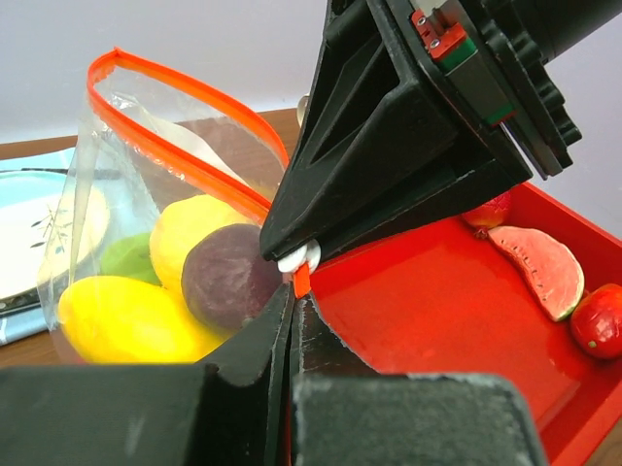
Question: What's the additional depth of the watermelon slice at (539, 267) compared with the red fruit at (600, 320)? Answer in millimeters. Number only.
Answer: 78

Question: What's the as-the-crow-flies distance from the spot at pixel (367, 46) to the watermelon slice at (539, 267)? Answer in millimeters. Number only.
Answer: 442

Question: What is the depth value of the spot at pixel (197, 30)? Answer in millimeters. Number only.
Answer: 587

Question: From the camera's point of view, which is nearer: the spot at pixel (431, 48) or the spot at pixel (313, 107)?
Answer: spot at pixel (431, 48)

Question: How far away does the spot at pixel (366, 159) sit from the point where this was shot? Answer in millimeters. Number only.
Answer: 105

